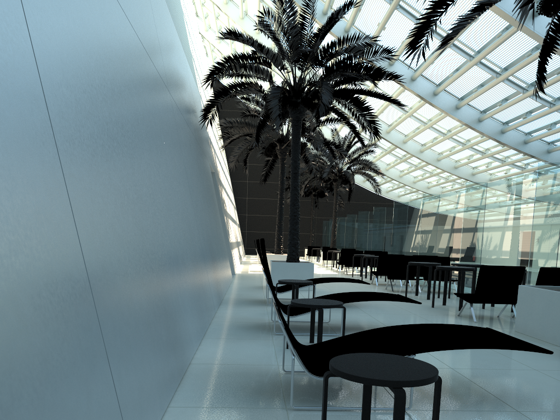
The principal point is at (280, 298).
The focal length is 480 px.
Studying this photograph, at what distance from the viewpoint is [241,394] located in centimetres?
353

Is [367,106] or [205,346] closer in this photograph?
[205,346]

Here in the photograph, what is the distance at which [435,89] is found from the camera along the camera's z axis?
17065mm

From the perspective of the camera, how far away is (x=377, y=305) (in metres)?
8.94

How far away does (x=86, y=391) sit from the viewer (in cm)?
192

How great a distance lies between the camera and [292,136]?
11324mm

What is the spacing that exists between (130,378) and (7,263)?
1148 mm

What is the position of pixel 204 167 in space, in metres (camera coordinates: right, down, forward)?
(-1.73, -3.01, 10.88)

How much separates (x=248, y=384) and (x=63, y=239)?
6.94 feet

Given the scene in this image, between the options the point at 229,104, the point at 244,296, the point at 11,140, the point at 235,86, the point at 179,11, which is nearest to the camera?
the point at 11,140

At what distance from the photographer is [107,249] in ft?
8.39

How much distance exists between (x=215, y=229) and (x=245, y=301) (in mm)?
2384

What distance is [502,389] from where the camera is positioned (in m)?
3.89

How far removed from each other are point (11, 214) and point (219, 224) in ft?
35.8

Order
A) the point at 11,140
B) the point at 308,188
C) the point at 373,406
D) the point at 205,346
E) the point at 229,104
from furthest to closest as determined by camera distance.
the point at 229,104 > the point at 308,188 > the point at 205,346 > the point at 373,406 > the point at 11,140

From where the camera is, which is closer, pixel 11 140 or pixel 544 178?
pixel 11 140

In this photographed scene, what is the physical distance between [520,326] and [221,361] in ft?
14.2

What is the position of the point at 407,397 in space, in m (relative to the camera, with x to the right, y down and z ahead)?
(0.96, 0.75, 3.58)

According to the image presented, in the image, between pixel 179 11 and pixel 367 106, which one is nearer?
pixel 367 106

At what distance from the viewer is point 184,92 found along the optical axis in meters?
9.34

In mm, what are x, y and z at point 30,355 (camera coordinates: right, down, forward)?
(-805, 184, 1538)

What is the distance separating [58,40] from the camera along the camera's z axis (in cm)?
242

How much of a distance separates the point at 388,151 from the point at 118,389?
2586cm
